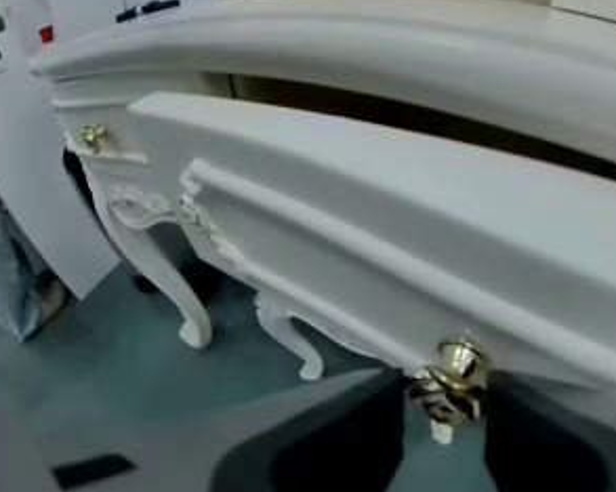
Is the spot at 606,261 nearer to the camera than the spot at 305,154, or the other way round? Answer in a sentence.

Pretty sure it's the spot at 606,261.

Estimate how far from the lens the spot at 423,278 is. [centimeters] Answer in a sentence.

The depth is 9.0 centimeters.

how far away is the spot at 280,158 from the camera in this shot
[centimeters] Answer in a sentence.

It's about 11.1 centimeters away.

What is the true 3D distance from the spot at 423,278 to the spot at 400,194? [centimeters] Answer in a sentence.

My estimate is 2.7 centimeters.

Pick the nearer of the spot at 343,34 and the spot at 583,339. Tell me briefly.

The spot at 583,339.

Checking: how far is the spot at 400,194 from my camera right now? [centimeters] Answer in a sentence.

It's 8.4 centimeters away.

